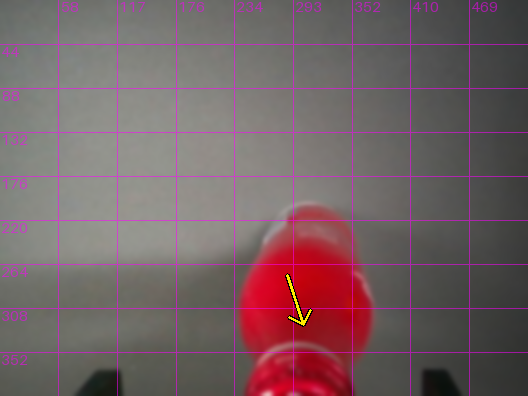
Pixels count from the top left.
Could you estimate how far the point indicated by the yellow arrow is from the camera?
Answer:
15.7cm from the camera.
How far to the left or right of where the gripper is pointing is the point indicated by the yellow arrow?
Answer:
Around 1.1cm right.
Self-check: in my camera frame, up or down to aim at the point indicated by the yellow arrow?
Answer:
Up, toward the point indicated by the yellow arrow.
